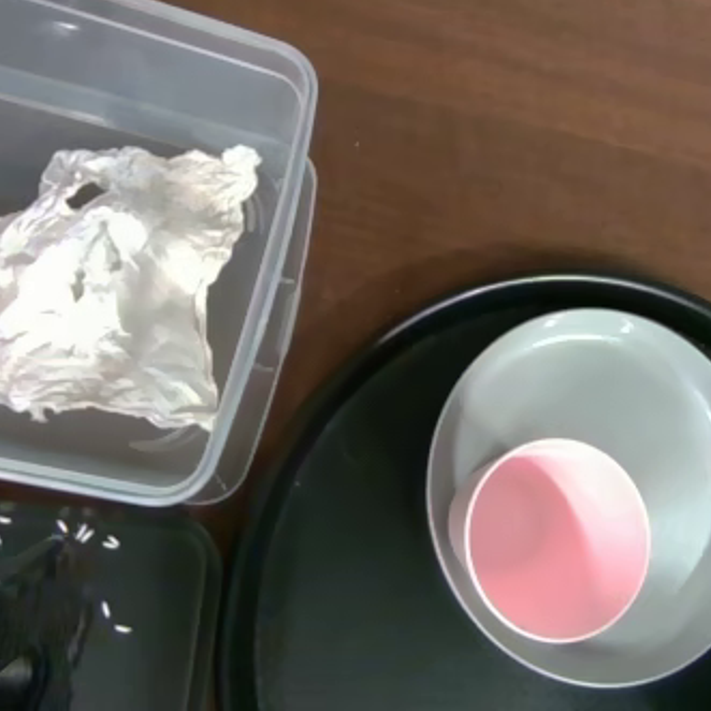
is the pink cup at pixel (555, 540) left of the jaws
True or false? false
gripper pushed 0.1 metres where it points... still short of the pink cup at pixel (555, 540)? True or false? true
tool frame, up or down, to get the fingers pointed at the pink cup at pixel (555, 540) down
